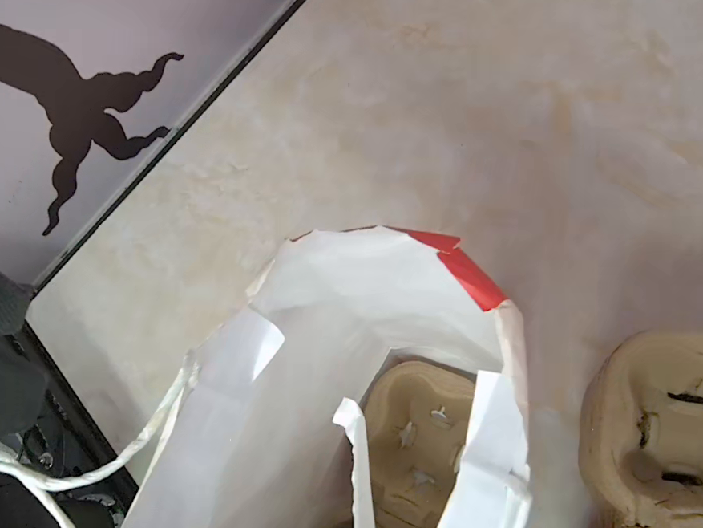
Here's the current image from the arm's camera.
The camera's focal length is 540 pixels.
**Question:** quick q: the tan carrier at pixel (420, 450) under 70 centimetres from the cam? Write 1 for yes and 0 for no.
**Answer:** 1

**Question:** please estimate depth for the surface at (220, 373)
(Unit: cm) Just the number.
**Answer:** 24.6

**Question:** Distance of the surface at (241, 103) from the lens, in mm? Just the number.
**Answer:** 616

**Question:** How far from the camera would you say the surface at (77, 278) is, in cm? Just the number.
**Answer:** 59.8

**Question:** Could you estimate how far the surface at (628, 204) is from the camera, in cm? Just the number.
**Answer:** 46.3

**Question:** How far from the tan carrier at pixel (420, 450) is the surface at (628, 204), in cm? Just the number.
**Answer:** 26.7

